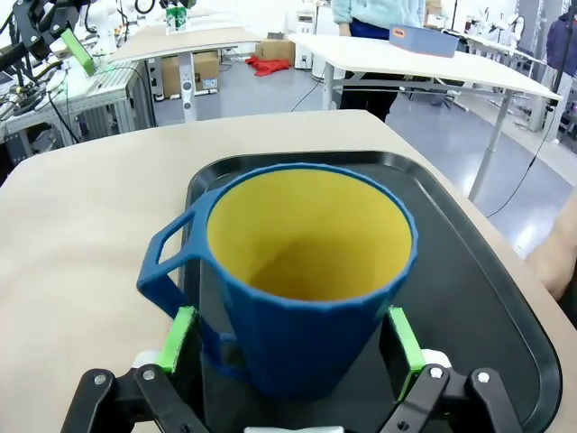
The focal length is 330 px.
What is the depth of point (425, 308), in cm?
22.7
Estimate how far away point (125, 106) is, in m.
1.135
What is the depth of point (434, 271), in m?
0.255
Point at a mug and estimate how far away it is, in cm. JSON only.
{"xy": [309, 244], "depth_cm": 15.4}
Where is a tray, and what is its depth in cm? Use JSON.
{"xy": [491, 329], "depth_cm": 20.9}
